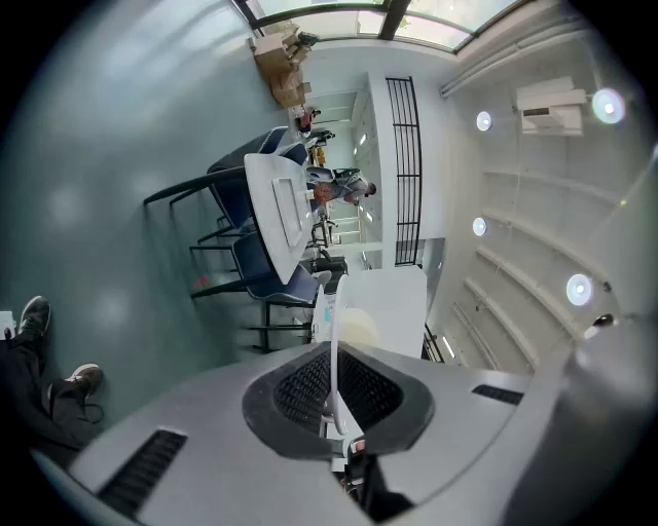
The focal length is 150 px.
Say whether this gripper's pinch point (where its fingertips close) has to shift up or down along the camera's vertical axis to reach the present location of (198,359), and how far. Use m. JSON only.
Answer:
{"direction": "down", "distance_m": 0.581}

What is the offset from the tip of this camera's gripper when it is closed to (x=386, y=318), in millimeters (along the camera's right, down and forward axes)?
(1272, 1181, 3301)

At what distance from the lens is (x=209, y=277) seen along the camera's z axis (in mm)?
1017

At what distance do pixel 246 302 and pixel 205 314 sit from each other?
539 mm

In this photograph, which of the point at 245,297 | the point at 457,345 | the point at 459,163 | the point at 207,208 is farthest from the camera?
the point at 457,345

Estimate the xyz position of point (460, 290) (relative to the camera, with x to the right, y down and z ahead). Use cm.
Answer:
(570.6, 106.7, 569.2)

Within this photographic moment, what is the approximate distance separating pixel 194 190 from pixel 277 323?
182.9 centimetres

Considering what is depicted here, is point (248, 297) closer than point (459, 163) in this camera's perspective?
Yes

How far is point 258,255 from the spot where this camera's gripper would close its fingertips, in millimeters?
1028

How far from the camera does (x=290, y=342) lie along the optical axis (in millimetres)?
2294

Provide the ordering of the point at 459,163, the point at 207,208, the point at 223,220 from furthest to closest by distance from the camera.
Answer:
the point at 459,163 → the point at 223,220 → the point at 207,208

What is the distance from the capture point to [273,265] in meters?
0.68

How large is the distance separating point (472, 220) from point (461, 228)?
521mm

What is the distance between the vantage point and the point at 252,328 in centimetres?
144.9

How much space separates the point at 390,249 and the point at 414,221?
48.22 inches

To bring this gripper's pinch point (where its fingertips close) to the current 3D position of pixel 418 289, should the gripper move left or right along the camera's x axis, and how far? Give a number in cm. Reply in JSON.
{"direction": "right", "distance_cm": 253.4}

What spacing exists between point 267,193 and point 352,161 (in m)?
8.51

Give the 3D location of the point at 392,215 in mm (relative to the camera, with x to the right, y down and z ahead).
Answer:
(1883, -1575, 4485)

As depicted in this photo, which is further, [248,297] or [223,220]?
[248,297]

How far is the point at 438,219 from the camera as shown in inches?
176.27

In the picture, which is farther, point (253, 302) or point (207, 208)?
point (253, 302)

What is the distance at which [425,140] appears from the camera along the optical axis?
3369 mm

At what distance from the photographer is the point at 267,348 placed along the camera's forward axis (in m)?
1.64

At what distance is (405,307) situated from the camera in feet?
11.91

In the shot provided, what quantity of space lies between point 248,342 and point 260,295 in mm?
810

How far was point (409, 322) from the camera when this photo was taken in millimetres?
3237

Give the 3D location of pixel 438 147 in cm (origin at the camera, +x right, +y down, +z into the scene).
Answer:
(320.0, -355.4, 340.9)
